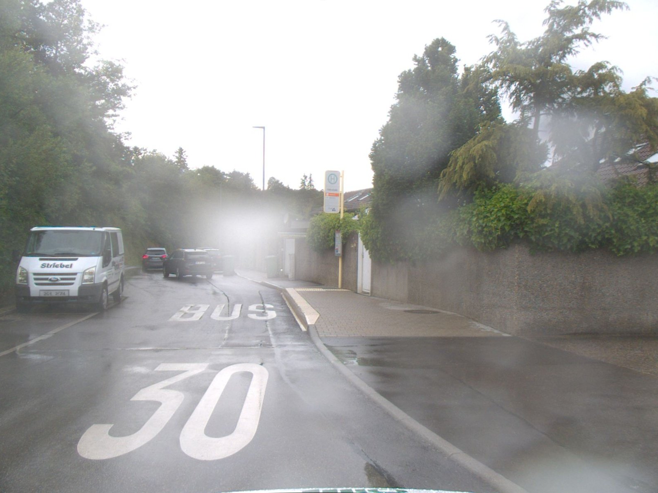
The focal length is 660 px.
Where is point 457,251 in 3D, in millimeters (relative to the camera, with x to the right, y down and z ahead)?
(2635, 92, 13590)

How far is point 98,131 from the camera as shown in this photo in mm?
29443

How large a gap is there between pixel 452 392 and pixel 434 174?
430 cm

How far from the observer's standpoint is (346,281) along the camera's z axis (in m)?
21.7

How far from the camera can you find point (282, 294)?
20.6 meters

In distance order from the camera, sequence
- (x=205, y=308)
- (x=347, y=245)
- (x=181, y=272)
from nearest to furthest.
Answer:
(x=205, y=308), (x=347, y=245), (x=181, y=272)

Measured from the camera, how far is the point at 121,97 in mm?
34527

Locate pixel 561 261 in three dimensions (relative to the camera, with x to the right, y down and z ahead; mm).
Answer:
(3983, 251, 11411)

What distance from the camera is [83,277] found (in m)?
15.0

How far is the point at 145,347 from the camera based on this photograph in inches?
402

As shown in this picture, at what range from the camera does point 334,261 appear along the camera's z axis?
75.8 feet

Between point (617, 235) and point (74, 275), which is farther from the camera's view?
point (74, 275)

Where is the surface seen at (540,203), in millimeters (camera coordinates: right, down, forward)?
(3465, -681, 10945)

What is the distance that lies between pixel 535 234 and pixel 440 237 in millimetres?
3155

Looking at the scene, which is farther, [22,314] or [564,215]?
[22,314]

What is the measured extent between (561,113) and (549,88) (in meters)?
0.90

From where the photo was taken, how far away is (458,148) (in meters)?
13.7

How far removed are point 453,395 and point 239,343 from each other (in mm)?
5095

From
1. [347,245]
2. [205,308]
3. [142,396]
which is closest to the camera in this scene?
[142,396]

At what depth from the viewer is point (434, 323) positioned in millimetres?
12105

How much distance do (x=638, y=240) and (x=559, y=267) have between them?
51.8 inches

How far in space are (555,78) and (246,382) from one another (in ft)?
25.4
